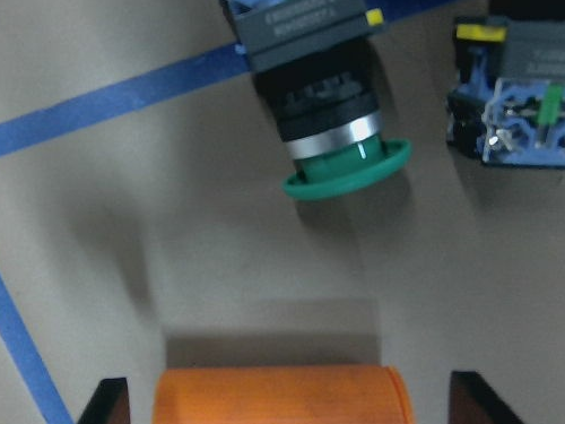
To line the gripper up with the orange cylinder in its own frame, it must move 9 mm down.
The range from the camera to the orange cylinder is 161 mm.
